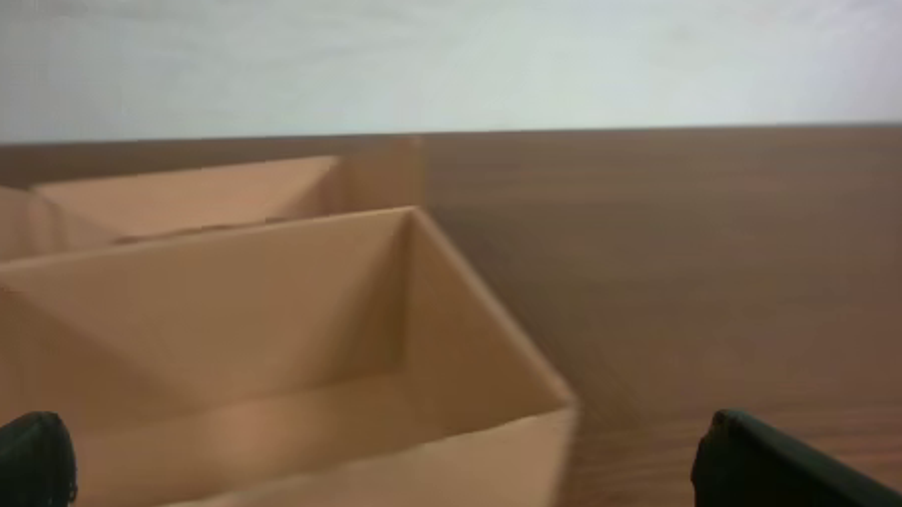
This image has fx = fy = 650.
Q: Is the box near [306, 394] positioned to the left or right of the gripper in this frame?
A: left
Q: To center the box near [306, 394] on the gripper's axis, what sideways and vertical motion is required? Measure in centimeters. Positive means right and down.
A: -4.6, 15.9
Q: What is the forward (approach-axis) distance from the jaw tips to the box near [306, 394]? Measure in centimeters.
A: 18.9
